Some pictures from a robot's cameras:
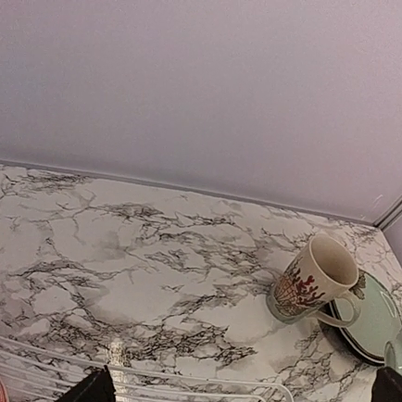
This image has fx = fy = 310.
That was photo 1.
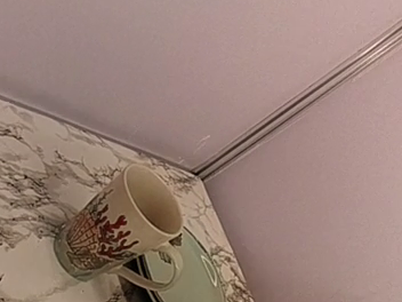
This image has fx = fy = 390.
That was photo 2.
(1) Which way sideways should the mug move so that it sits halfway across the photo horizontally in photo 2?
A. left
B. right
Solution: B
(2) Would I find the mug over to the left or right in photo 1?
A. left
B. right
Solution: B
